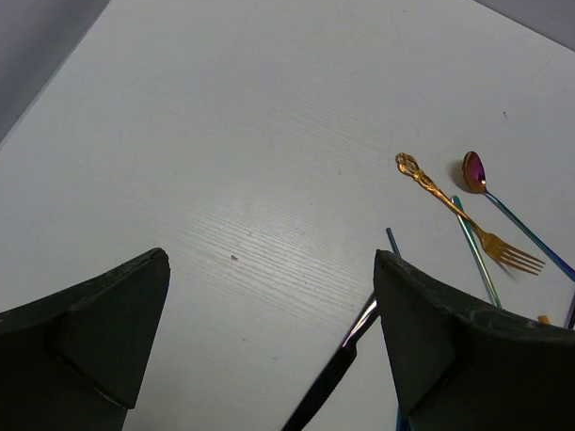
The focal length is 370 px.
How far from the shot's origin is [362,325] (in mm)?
377

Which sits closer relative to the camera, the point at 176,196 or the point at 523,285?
the point at 176,196

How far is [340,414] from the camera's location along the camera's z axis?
0.351m

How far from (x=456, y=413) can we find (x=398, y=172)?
15.10 inches

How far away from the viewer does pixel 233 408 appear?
13.17 inches

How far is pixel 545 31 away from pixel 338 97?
0.367m

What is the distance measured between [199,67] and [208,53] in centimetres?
2.3

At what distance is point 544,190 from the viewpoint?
1.552 ft

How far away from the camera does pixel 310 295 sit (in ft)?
1.237

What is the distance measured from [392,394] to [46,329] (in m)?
0.365

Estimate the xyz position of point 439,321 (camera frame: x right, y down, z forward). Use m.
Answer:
(0.035, 0.024, 0.085)

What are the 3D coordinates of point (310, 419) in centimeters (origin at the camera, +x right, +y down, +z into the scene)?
(2.1, 19.1, 34.4)

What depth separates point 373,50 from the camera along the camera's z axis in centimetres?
48.1

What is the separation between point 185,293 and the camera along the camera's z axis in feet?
1.162

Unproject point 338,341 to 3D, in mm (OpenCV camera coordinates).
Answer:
(51, 126, 369)

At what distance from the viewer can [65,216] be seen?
1.157ft

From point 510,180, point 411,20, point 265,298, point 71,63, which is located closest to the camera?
point 265,298

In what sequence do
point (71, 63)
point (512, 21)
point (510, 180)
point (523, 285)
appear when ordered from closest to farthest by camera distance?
point (71, 63), point (523, 285), point (510, 180), point (512, 21)

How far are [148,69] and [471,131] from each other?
0.403 m

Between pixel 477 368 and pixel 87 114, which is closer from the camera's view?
pixel 477 368

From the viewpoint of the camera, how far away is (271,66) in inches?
17.51

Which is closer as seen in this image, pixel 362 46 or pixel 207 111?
pixel 207 111

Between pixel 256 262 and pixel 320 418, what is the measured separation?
16.0cm
